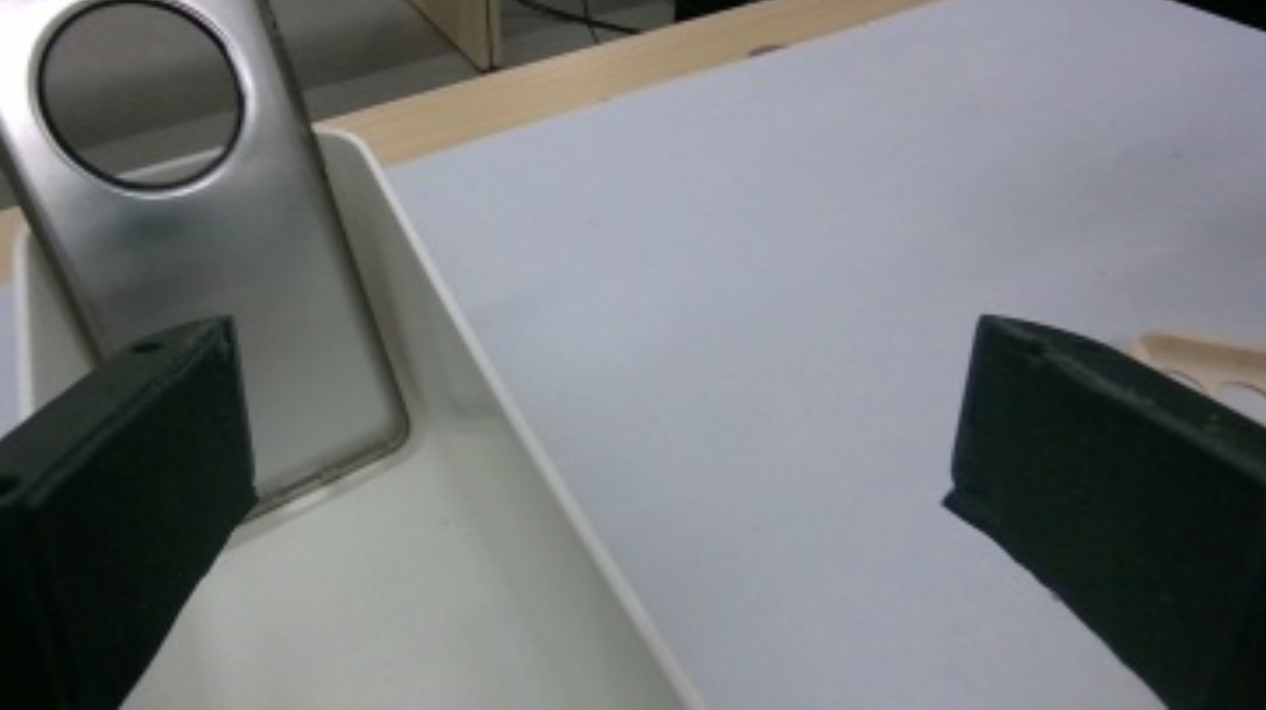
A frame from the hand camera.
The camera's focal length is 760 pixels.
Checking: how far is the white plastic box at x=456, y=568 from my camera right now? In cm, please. 22.9
